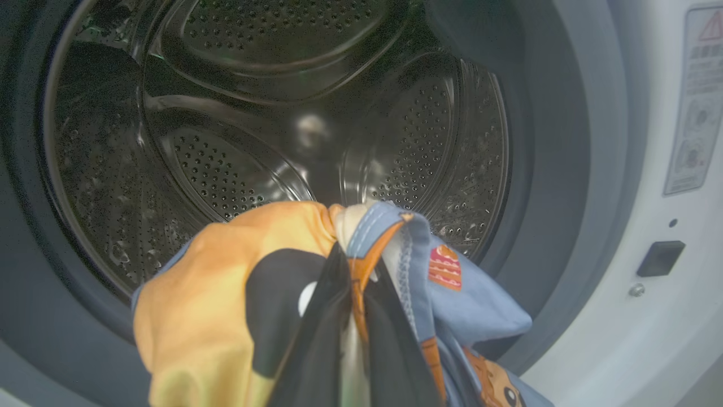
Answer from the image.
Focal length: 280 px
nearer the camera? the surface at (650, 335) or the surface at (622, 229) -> the surface at (622, 229)
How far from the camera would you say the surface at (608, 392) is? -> approx. 156 mm
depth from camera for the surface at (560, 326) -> approx. 128 mm
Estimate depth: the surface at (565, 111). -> approx. 102 mm
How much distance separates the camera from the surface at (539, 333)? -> approx. 138 mm
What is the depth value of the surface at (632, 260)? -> approx. 113 mm
